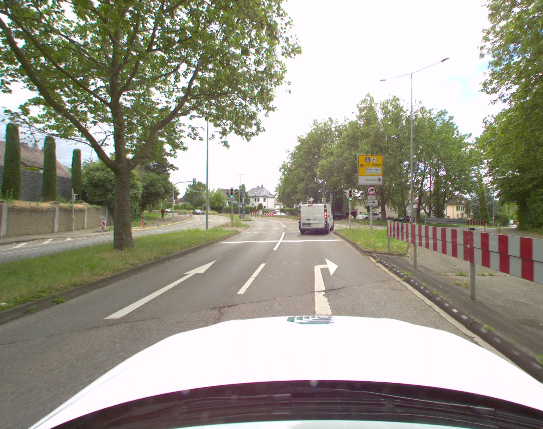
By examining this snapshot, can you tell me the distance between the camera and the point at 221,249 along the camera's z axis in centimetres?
1230

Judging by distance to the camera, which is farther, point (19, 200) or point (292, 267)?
point (19, 200)

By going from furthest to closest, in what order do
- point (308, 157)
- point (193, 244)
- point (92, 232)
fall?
1. point (308, 157)
2. point (92, 232)
3. point (193, 244)

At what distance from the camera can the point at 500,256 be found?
138 inches

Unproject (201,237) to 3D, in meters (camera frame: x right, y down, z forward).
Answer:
(-3.40, 1.14, 14.90)

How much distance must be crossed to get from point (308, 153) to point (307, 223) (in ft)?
124

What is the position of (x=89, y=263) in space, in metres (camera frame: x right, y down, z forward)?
(-4.38, 1.18, 7.58)

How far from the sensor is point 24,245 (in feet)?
57.8

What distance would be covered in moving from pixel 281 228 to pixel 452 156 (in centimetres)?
2714

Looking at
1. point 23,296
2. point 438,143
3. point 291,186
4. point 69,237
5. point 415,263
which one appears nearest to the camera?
point 23,296

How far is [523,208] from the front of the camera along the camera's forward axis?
25.8 metres

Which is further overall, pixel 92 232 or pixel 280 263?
pixel 92 232

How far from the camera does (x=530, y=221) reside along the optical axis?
2508cm

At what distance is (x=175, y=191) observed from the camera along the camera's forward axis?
49217mm

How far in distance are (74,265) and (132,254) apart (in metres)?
1.37

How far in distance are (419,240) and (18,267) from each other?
9681 mm

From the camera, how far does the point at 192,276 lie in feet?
23.5

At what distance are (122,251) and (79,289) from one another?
4.28 metres

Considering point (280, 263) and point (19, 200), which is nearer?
point (280, 263)

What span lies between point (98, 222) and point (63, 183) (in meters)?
4.62

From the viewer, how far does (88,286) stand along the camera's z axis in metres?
6.45

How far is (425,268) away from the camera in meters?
6.76

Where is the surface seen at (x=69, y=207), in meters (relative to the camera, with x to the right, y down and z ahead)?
(-16.17, -0.62, 25.27)
